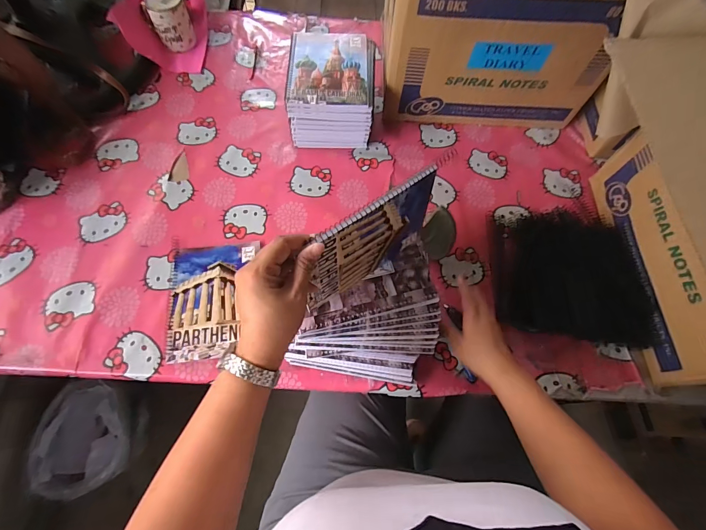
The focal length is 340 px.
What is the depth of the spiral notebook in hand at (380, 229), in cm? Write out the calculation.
Edge pixels: (436, 165), (310, 310)
True size ~ 24.4 cm
Apparent size = sqrt((436 - 310)**2 + (310 - 165)**2) = 192 px
Depth = focal length * true size / apparent size = 340 * 24.4 / 192 = 43.2 cm
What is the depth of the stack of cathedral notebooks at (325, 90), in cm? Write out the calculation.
Edge pixels: (330, 33), (330, 148)
True size ~ 23.7 cm
Apparent size = 148 - 33 = 115 px
Depth = focal length * true size / apparent size = 340 * 23.7 / 115 = 70.1 cm
